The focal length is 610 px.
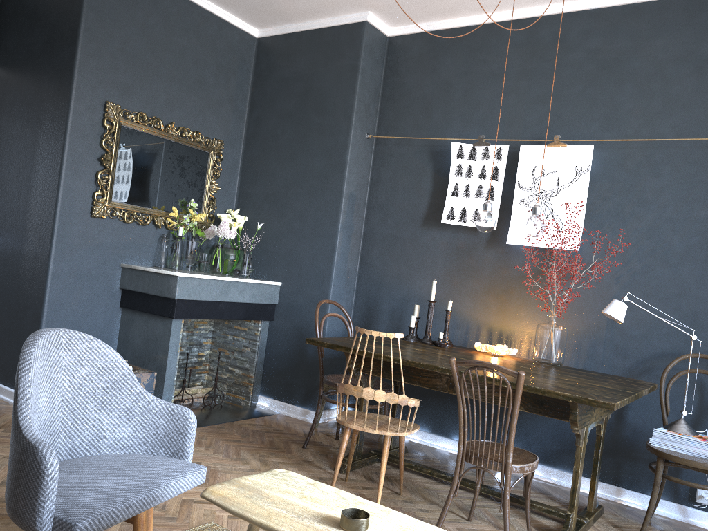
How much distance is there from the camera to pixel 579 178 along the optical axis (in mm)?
3722

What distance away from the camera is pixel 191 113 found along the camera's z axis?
182 inches

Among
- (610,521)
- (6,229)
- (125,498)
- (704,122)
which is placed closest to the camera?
(125,498)

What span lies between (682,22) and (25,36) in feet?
13.9

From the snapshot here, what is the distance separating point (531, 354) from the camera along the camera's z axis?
12.8 feet

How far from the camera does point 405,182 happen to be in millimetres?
4522

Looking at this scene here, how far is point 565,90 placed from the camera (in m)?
3.90

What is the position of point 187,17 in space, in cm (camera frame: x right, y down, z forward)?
(-123, -189, 450)

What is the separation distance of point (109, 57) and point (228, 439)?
2.60 meters

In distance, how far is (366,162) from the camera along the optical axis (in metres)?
4.65

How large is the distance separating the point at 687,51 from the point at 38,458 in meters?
3.78

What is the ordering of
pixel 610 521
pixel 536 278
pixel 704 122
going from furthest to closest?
1. pixel 536 278
2. pixel 704 122
3. pixel 610 521

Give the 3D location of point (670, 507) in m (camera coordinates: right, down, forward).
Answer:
(1.74, 1.28, 3.38)

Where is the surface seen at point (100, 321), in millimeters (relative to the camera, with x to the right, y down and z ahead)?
(-1730, 313, 4185)

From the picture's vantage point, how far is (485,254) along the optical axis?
13.5ft

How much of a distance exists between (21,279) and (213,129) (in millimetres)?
1776

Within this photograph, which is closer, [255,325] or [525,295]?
[525,295]

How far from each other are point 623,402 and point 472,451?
67cm

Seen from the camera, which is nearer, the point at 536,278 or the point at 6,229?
the point at 536,278

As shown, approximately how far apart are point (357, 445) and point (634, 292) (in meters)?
1.84

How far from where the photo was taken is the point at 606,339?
3656 millimetres

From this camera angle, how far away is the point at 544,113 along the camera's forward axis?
3.97 metres

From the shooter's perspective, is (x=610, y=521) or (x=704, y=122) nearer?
(x=610, y=521)
